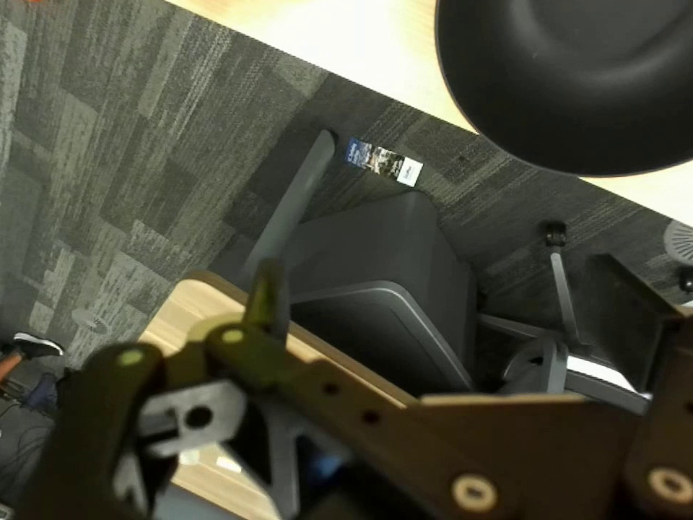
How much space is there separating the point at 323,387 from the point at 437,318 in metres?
1.245

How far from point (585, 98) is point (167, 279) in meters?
2.202

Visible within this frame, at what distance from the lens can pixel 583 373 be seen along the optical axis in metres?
1.217

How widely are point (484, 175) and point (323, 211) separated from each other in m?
0.544

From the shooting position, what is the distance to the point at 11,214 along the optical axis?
2330 millimetres

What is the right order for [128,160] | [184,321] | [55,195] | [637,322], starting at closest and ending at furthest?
1. [637,322]
2. [184,321]
3. [128,160]
4. [55,195]

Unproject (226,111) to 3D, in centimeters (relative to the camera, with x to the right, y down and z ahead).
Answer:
(-35.3, -43.7, 156.8)

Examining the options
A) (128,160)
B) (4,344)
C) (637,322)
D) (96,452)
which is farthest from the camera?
(4,344)

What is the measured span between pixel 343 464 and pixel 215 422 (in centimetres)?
3.9

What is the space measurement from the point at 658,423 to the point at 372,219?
4.778ft

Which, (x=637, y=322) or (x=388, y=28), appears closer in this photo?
(x=637, y=322)

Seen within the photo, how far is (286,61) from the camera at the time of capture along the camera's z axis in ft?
4.562

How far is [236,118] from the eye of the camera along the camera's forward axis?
157.4 centimetres

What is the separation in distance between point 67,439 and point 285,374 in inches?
1.40

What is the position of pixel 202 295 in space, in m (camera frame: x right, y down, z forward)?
(-0.254, 0.063, 0.939)

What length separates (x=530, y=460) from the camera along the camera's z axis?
0.080m

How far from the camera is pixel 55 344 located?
3.181 m

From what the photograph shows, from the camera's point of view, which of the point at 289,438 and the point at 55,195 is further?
the point at 55,195

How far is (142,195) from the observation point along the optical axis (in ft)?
6.443

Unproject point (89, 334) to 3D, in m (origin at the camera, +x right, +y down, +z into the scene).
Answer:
(-1.420, 0.413, 2.948)

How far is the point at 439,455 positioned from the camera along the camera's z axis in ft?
0.241

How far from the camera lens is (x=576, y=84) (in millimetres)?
313

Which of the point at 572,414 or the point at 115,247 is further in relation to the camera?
the point at 115,247
